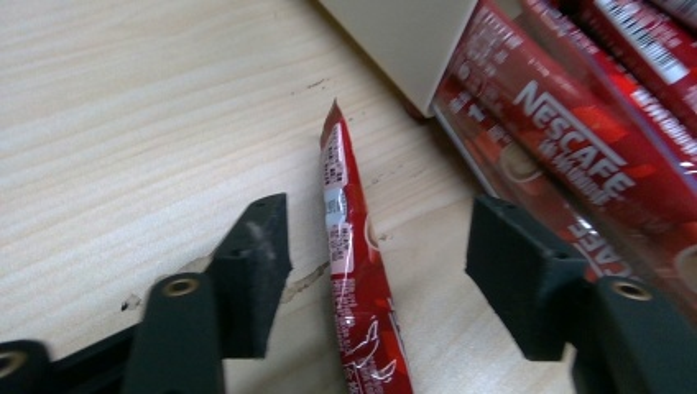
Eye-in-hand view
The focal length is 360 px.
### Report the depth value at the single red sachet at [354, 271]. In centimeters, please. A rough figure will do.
about 12 cm

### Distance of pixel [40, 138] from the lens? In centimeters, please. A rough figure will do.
about 14 cm

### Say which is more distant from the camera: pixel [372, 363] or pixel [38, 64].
pixel [38, 64]

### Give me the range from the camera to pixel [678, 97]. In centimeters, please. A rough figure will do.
about 10 cm

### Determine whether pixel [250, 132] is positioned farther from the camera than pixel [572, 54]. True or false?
true

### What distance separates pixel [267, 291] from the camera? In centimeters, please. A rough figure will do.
about 8 cm

